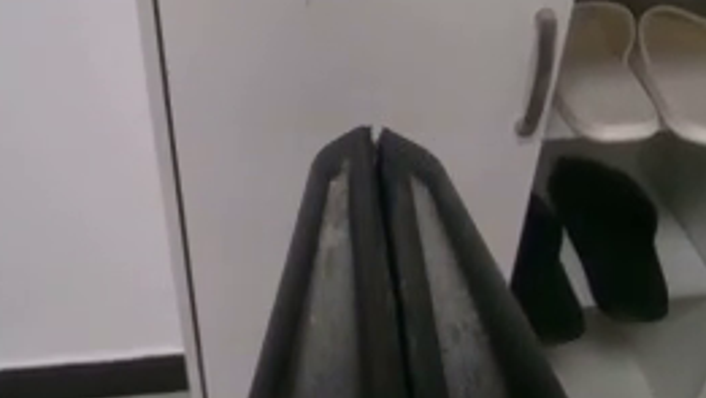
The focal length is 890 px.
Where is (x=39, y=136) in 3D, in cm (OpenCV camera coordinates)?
(-31.1, -6.2, 85.5)

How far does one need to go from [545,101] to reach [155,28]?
0.819 ft

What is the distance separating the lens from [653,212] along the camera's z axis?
895mm

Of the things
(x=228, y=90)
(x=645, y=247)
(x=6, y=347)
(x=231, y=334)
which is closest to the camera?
(x=228, y=90)

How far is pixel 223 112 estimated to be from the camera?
52.9 centimetres

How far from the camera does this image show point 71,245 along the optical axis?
3.147 ft

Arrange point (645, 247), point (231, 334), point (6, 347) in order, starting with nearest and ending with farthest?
point (231, 334) < point (645, 247) < point (6, 347)

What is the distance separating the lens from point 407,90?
21.62 inches

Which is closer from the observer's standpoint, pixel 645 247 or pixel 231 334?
pixel 231 334

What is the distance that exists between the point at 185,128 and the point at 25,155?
40.9 cm

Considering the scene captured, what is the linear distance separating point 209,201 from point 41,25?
319mm

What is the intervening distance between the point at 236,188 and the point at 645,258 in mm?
468

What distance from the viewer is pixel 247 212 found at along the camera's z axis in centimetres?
58.8

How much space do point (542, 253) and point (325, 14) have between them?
444mm

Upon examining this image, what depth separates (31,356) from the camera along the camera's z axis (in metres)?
1.072

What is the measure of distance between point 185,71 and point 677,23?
0.442 metres

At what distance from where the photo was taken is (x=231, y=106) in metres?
0.527

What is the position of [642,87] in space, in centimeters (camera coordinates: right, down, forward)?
(22.9, -8.8, 71.6)

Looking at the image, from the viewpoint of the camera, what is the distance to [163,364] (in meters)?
1.108

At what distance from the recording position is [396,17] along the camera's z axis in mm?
511

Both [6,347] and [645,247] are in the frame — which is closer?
[645,247]

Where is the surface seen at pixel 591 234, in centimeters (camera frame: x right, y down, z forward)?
(23.6, 3.5, 89.7)
